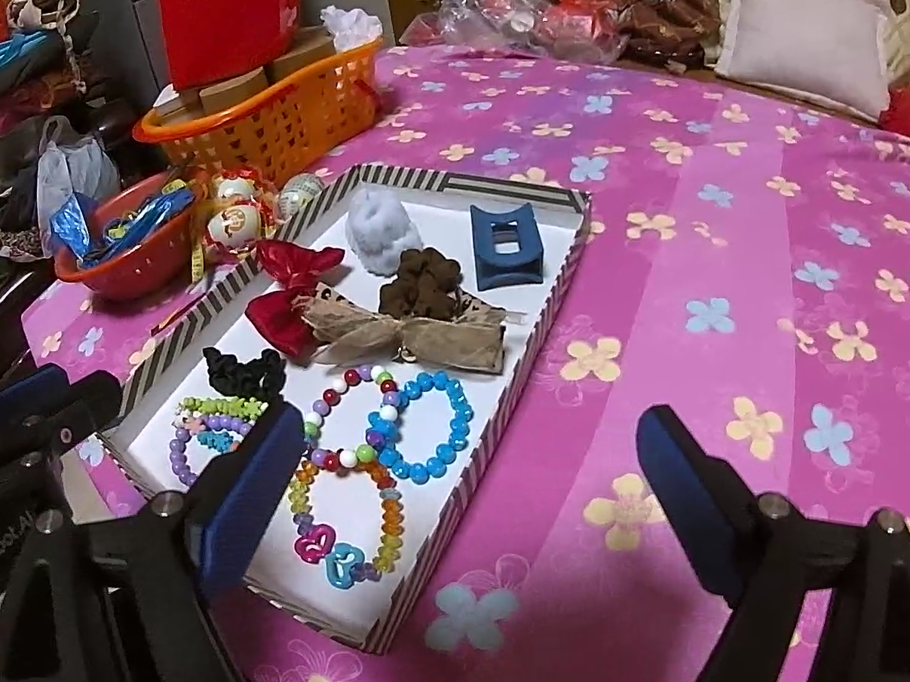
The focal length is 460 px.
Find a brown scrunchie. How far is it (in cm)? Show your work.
Position in the image: (424, 287)
Opposite edges: (391, 281), (460, 285)
Apparent size = √((460 − 391)² + (285 − 281)²) = 69 px
Real size ≈ 4.8 cm
Distance = focal length × real size / apparent size = 460 × 4.8 / 69 = 32.0 cm
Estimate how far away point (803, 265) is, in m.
0.304
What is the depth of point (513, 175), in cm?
42.8
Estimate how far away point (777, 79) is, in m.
0.703
